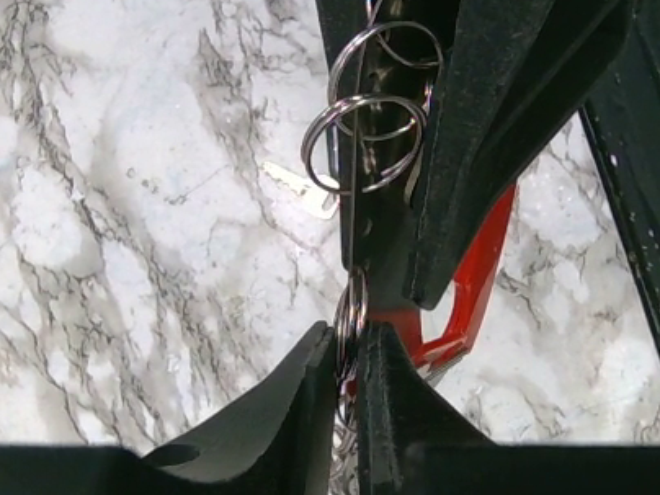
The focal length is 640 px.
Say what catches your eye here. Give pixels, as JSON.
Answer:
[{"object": "red keyring", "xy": [469, 294]}]

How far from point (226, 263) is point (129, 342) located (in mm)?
75

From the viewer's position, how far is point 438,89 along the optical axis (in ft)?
0.380

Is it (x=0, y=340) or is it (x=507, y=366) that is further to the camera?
(x=0, y=340)

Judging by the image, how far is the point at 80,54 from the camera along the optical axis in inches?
16.67

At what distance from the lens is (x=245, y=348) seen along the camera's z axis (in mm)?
384

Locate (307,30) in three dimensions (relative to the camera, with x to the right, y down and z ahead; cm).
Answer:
(-1.3, -13.5, 40.3)

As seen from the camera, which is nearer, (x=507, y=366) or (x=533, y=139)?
(x=533, y=139)

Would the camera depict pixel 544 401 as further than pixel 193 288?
No

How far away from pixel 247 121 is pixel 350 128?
0.287m

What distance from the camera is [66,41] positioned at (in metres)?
0.426

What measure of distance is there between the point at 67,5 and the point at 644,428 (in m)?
0.440

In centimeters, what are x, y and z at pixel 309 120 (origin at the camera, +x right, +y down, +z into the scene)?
(-1.2, -7.8, 39.5)

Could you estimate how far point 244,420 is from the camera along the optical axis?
0.088m

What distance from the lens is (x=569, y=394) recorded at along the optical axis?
0.353 m

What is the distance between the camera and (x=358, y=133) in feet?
0.406

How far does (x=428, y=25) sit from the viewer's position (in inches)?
4.65

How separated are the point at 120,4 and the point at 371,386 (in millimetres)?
394
